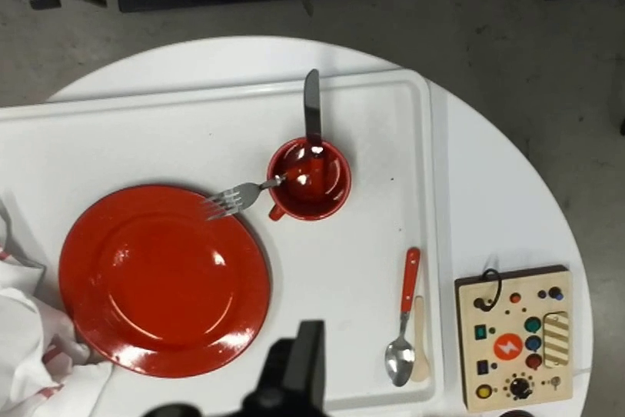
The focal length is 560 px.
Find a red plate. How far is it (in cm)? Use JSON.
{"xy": [161, 283], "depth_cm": 71.6}
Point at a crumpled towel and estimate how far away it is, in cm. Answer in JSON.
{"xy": [22, 375], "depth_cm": 66.4}
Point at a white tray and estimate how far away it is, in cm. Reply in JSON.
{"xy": [354, 252], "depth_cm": 72.2}
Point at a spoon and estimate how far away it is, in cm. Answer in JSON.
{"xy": [400, 360], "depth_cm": 75.8}
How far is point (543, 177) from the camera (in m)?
1.447
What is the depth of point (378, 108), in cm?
66.3
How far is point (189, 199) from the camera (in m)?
0.669
